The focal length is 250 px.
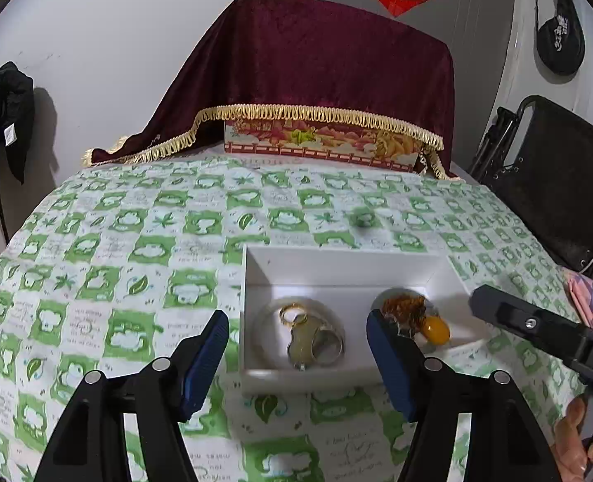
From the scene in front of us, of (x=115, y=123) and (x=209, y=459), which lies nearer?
(x=209, y=459)

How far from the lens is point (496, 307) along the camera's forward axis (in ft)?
0.333

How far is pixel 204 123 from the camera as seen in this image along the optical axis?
433 millimetres

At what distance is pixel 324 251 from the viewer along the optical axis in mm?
192

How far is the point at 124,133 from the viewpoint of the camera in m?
0.567

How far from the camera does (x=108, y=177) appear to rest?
31.7cm

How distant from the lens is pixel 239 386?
0.141 meters

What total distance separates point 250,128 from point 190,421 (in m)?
0.442

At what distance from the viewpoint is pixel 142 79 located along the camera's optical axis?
0.485 m

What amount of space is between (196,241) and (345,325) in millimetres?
161

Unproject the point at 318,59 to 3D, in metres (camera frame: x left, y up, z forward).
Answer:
(-0.036, 0.305, 0.346)

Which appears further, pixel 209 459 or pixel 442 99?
pixel 442 99

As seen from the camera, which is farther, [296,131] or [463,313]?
[296,131]

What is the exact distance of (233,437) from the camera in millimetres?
114

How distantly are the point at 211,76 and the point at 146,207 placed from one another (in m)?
0.255

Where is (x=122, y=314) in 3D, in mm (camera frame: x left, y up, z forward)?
(138, -56, 160)

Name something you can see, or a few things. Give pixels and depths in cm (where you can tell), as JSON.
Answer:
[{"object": "green-and-white checked cloth", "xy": [133, 258], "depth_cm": 20.7}, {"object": "smooth orange oval stone", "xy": [436, 334], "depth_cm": 17.3}, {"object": "flat pale-green gourd-shaped pendant", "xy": [304, 340], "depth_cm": 17.1}, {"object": "wide silver ring", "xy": [331, 346]}, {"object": "pale round dish", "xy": [269, 328], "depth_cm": 18.0}, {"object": "thin gold ring", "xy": [291, 313]}]

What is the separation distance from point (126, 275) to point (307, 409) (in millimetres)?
186
